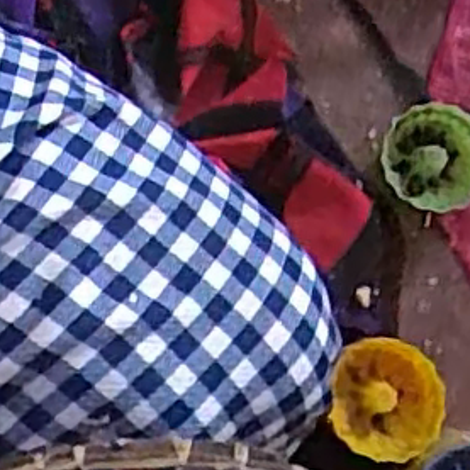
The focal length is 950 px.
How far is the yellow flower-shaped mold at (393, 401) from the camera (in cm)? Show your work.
Edges: (386, 337), (386, 463)
Real span ≈ 6.9 cm
Span in pixels = 463 − 337 = 126 px
Distance = focal length × real span ÷ span in pixels = 950 × 6.9 ÷ 126 = 52.0 cm
